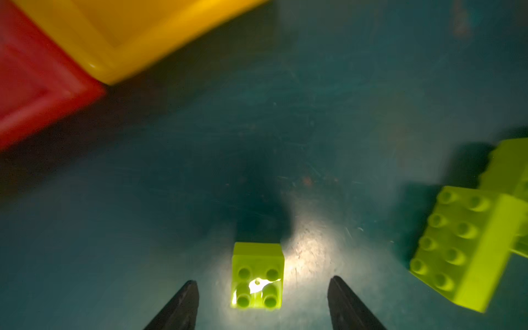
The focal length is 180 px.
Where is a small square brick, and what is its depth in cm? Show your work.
Location: (257, 256)
Edges: (231, 274), (283, 277)
Span in the image = √((283 - 231)² + (277 - 274)²) = 52 px
True span ≈ 2.9 cm
Depth = focal length × true span / span in the image = 180 × 2.9 / 52 = 10.0 cm
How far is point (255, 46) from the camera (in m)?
0.11
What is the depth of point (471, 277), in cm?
10.8
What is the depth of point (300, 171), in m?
0.12
